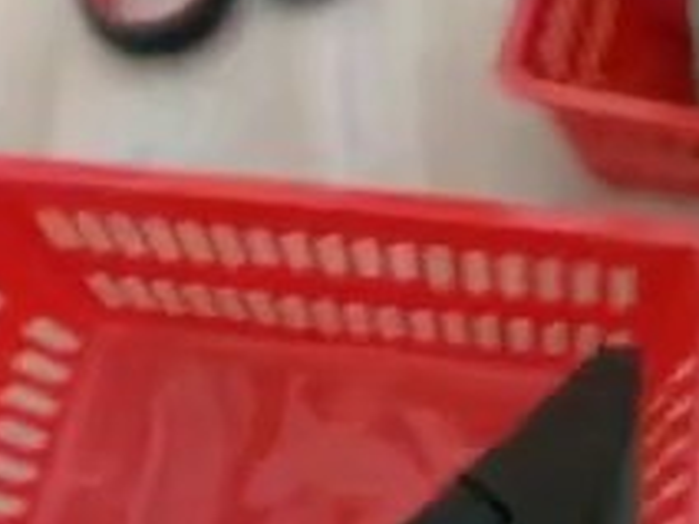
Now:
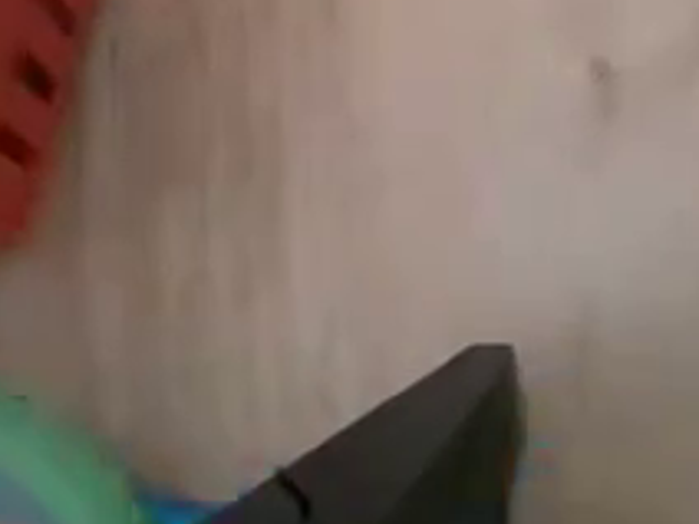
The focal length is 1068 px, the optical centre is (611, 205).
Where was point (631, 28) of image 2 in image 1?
out of view
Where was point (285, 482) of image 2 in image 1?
on the gripper
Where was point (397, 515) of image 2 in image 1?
on the gripper
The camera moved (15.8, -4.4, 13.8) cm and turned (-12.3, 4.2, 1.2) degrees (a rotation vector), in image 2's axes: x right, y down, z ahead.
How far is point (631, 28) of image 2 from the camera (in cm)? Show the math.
In image 1: out of view, so can't triangulate
Estimated depth ≈ 11.6 cm
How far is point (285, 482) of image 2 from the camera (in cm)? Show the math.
In image 1: it moves with the camera, so can't triangulate
Estimated depth ≈ 7.3 cm
